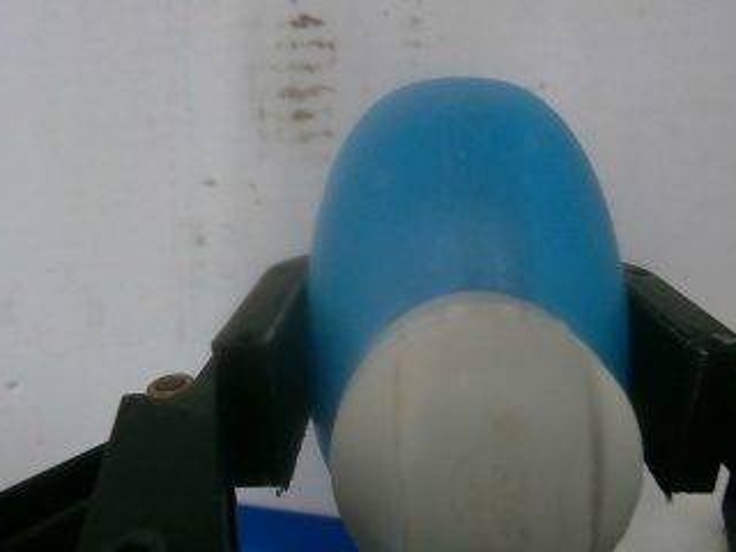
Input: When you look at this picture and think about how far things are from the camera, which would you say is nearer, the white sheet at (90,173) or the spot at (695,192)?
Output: The spot at (695,192)
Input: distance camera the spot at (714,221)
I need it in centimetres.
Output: Around 23.1 centimetres
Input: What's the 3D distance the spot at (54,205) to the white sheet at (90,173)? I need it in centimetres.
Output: Around 2.9 centimetres
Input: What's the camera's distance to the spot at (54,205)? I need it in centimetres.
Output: Around 28.6 centimetres
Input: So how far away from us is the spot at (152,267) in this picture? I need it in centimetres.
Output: Around 28.2 centimetres
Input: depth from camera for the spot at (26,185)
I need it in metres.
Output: Around 0.287 metres
